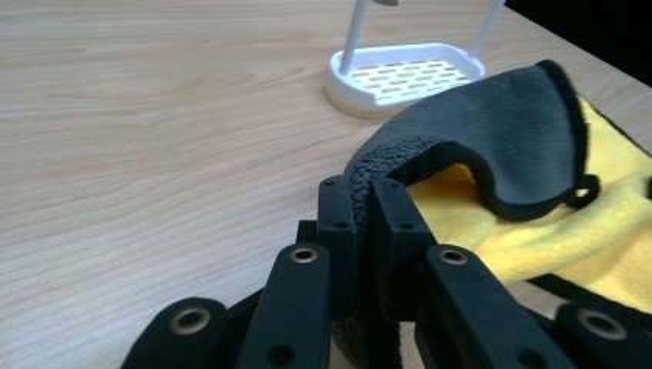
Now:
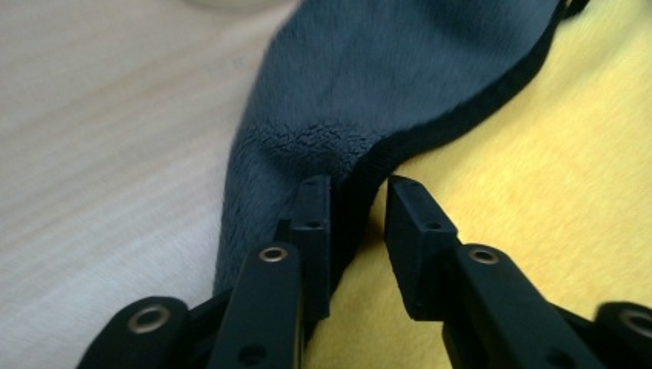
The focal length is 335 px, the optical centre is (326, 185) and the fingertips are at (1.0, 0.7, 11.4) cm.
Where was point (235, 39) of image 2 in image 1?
[365, 136]
